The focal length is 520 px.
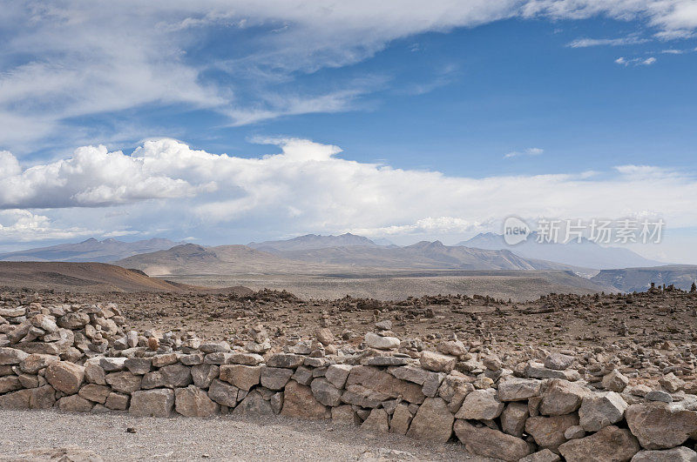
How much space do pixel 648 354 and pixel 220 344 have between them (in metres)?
9.52

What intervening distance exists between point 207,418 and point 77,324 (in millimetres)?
5257

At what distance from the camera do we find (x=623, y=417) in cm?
765

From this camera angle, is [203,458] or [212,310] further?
[212,310]

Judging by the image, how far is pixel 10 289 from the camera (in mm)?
30922

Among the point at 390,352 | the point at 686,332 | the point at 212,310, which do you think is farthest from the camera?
the point at 212,310

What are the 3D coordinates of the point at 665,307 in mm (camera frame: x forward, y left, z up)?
(18625, -11258, -2725)

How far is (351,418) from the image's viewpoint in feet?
32.7

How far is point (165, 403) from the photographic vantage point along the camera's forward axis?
10.8m

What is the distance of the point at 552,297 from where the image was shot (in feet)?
79.0

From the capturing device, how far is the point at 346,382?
10086 mm

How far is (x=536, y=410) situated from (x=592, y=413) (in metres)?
0.84

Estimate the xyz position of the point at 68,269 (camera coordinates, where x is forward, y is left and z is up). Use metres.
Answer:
(60.72, 32.46, -4.44)

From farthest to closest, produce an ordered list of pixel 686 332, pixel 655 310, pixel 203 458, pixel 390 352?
pixel 655 310, pixel 686 332, pixel 390 352, pixel 203 458

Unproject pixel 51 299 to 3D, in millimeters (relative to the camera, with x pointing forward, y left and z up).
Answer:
(23109, 13084, -3036)

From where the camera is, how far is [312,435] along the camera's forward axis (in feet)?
30.9

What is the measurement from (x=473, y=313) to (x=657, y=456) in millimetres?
12123

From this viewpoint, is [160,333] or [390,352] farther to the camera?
[160,333]

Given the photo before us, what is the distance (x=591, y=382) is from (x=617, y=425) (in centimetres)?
96

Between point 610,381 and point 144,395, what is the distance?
29.1ft

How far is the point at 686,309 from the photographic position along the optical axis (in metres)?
18.4

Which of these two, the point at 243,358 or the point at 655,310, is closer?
the point at 243,358

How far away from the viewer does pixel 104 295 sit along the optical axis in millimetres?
29000
